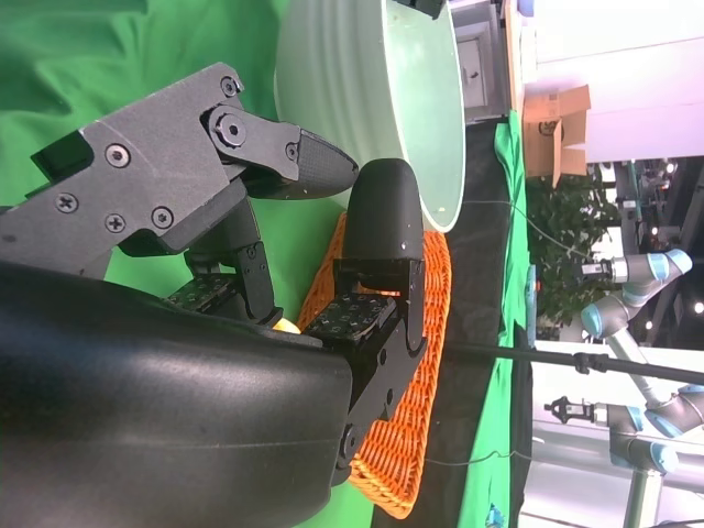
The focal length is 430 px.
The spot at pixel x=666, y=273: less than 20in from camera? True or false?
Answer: false
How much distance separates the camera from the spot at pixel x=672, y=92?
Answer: Maybe 79.4in.
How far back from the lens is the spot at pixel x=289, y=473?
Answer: Around 3.6in.
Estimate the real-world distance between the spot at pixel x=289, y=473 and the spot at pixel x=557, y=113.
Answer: Close to 90.3in.
